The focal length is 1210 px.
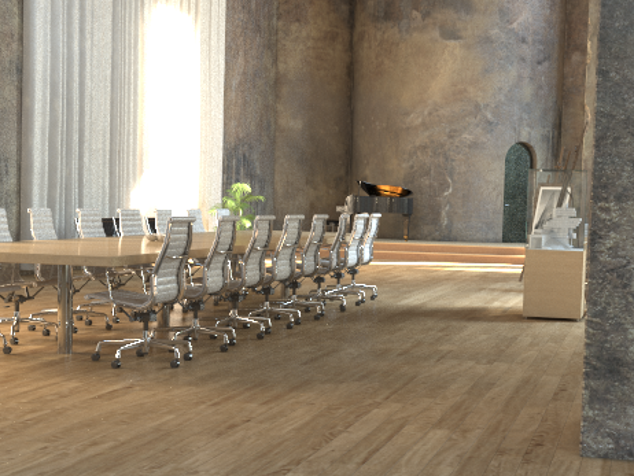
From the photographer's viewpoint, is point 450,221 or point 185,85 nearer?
point 185,85

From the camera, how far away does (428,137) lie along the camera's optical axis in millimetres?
26995

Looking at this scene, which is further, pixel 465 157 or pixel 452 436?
pixel 465 157

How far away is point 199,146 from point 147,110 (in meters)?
2.32

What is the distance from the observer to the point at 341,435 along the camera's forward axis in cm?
592

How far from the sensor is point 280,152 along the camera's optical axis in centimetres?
2820

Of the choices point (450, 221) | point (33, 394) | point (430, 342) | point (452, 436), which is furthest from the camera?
point (450, 221)

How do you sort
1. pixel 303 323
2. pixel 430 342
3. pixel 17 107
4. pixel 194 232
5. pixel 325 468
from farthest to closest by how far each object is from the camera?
1. pixel 17 107
2. pixel 194 232
3. pixel 303 323
4. pixel 430 342
5. pixel 325 468

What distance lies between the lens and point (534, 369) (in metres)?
8.48

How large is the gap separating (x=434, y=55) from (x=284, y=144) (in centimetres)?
406

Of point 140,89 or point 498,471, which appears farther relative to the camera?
point 140,89

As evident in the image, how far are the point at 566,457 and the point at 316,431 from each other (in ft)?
4.17

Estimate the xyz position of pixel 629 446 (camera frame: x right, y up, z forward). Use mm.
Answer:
(1440, -962, 5459)

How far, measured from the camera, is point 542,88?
27363mm

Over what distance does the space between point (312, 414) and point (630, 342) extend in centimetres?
185

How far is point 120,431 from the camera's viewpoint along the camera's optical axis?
5.92 meters

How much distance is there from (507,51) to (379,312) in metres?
15.4

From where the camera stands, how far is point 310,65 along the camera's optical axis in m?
28.4

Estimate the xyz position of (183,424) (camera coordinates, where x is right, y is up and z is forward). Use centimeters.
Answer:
(-68, -95, 613)

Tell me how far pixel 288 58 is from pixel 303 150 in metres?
2.13

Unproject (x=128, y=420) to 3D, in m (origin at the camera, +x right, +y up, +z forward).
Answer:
(-0.97, -0.94, 6.22)

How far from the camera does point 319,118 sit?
28552 mm

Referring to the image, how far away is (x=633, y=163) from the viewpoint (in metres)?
5.43
